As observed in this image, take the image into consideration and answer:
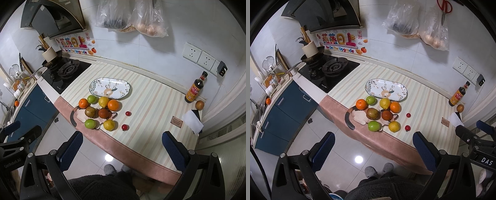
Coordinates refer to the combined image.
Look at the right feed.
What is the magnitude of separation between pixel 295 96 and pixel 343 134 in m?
0.86

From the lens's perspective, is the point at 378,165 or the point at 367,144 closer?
the point at 367,144

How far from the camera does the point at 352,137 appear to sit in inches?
24.94

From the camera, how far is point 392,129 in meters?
0.45

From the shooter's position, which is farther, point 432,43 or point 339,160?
point 339,160

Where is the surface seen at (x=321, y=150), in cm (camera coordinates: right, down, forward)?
(-5.3, 4.6, 7.6)

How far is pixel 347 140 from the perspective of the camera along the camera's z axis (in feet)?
3.87

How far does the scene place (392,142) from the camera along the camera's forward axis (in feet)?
1.47

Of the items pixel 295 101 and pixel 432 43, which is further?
pixel 295 101

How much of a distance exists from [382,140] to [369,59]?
67.8 cm

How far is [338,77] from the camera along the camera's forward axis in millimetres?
703

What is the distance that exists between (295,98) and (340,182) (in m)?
1.26

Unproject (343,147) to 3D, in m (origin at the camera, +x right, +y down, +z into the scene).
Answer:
(-0.414, 0.570, 1.135)

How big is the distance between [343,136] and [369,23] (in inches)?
51.38

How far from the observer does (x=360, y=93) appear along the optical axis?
619 mm

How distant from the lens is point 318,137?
1.20 m

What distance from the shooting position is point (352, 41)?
0.70 metres
